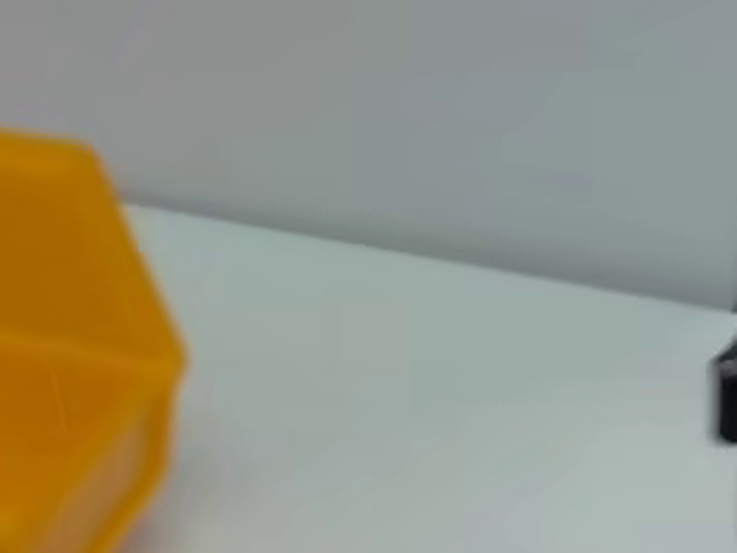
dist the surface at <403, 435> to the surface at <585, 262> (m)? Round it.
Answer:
0.22 metres
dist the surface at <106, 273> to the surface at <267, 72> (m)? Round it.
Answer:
0.33 metres
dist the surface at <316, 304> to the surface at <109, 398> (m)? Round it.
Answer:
0.25 metres
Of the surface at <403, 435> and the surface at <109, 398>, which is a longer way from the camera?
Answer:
The surface at <403, 435>
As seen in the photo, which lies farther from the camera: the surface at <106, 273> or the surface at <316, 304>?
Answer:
The surface at <316, 304>
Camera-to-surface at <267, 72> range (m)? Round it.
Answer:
0.81 metres
